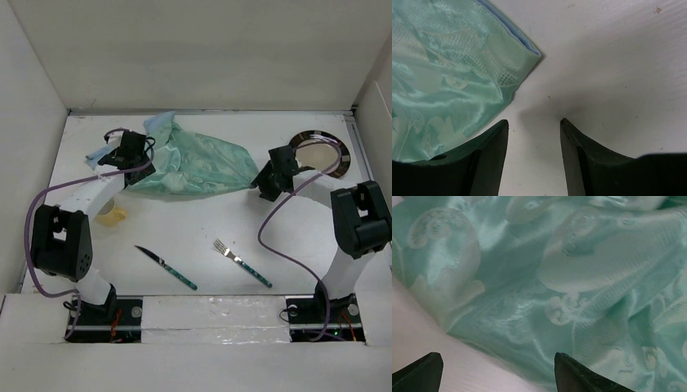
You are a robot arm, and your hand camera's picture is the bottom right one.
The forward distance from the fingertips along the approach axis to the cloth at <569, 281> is 9cm.
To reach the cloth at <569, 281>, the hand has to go right.
